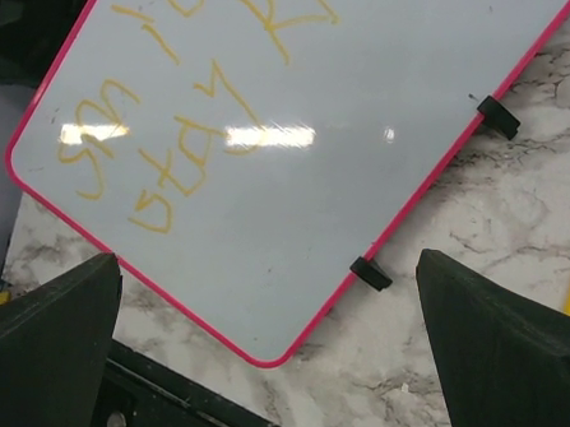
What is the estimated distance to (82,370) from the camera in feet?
0.38

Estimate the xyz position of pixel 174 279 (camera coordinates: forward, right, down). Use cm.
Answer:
(42.4, -9.3, 5.6)

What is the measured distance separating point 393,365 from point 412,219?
0.12 m

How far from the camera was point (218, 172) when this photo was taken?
15.72 inches

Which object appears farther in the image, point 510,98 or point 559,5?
point 510,98

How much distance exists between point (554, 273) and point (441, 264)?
0.26m

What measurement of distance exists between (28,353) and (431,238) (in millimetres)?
344

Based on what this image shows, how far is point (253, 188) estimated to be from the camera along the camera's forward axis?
15.63 inches

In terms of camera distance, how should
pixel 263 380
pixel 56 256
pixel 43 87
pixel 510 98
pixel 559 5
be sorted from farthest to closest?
pixel 56 256 → pixel 263 380 → pixel 43 87 → pixel 510 98 → pixel 559 5

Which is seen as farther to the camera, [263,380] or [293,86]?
[263,380]

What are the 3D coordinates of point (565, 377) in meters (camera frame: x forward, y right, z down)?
(0.070, 0.040, 0.023)

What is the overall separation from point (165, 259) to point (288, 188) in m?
0.12

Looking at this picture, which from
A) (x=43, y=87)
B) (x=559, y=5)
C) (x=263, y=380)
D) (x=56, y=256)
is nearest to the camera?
(x=559, y=5)

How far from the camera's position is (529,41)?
1.128ft

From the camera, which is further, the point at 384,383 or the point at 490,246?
the point at 384,383

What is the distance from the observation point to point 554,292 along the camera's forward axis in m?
0.34

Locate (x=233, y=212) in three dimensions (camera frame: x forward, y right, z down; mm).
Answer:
(403, -41, -1)

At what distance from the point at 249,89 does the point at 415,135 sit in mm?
130

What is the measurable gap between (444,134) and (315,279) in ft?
0.49

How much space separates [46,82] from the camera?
40.9 centimetres

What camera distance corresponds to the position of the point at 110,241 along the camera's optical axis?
0.43 metres

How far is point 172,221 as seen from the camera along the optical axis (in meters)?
0.41

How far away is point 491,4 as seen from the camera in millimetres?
343
